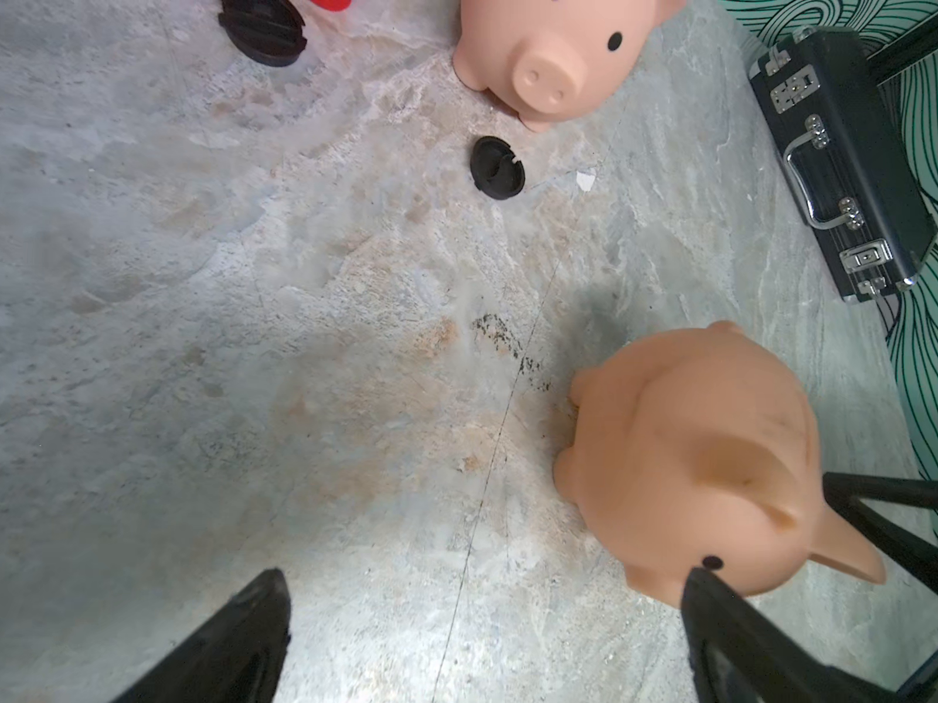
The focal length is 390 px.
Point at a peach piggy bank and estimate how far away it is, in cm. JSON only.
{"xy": [689, 470], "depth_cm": 14.8}
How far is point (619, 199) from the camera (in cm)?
29.5
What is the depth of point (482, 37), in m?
0.202
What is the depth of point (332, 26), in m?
0.203
